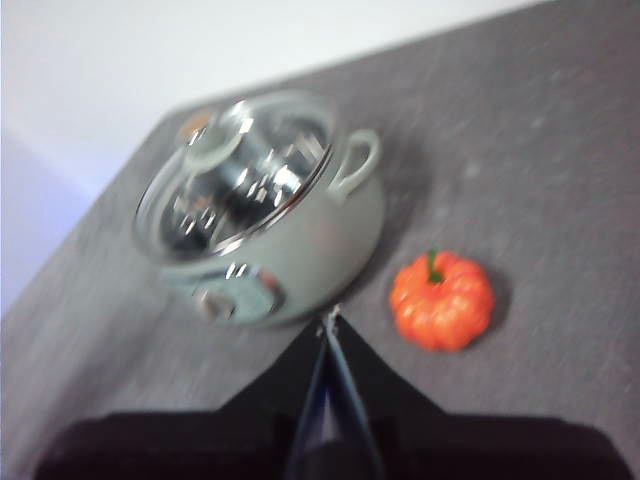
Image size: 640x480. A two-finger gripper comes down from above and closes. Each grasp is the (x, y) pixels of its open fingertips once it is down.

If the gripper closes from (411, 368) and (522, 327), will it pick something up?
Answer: No

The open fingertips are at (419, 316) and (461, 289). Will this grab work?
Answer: No

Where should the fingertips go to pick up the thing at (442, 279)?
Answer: [[393, 328], [492, 280]]

